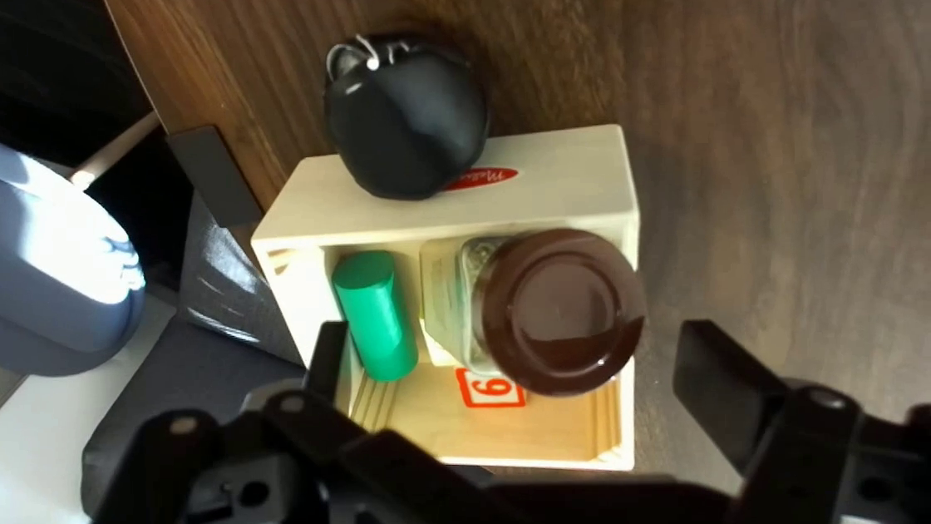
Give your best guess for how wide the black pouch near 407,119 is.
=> About 5.4 cm
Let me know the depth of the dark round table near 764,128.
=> About 22.3 cm
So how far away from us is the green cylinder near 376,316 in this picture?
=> About 27.6 cm
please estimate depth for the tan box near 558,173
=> About 21.0 cm
